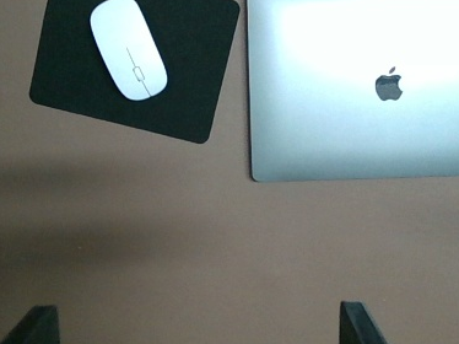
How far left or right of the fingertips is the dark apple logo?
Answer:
right: 7.2 inches
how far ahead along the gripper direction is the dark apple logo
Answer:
14.5 inches
